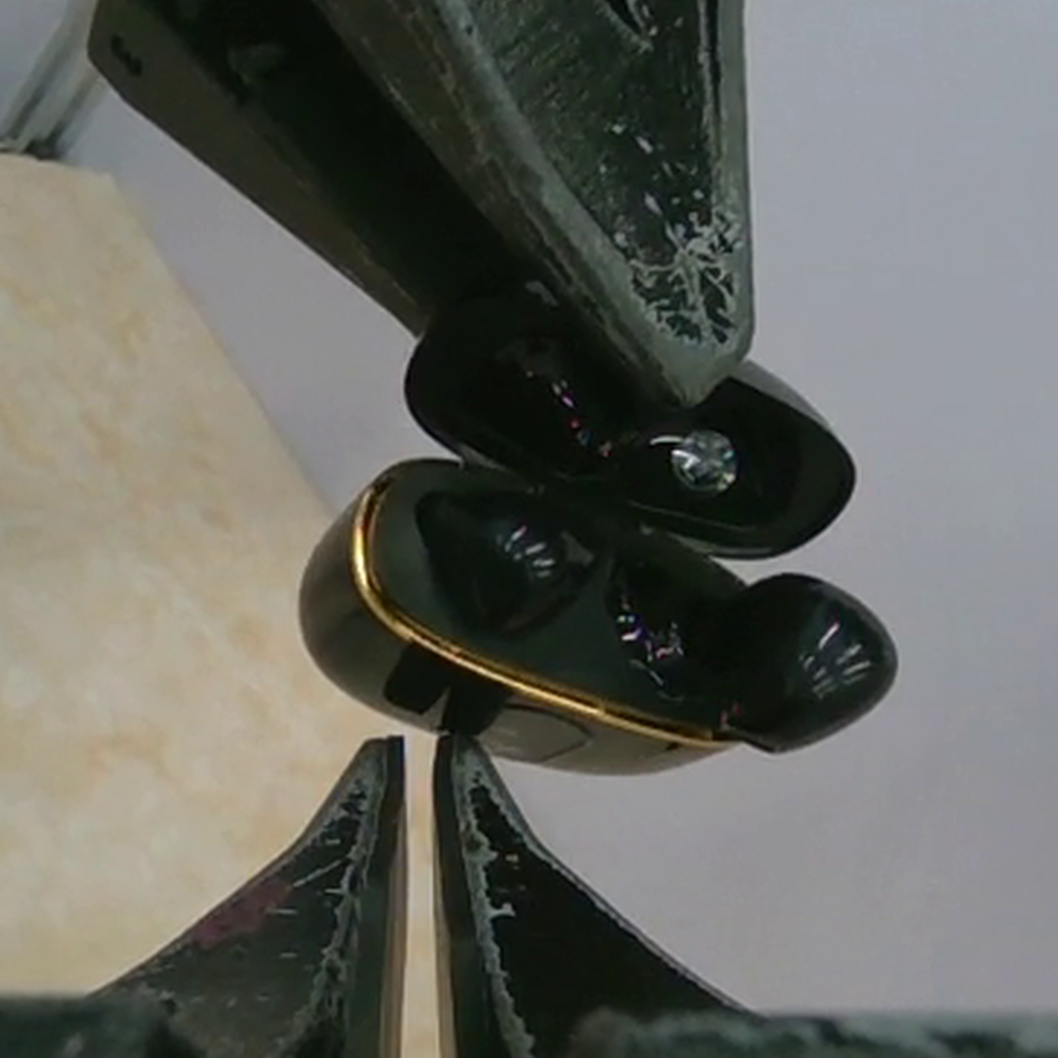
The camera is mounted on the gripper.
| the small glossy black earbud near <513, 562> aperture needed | 1.6 centimeters |
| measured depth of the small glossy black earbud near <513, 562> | 12.7 centimeters |
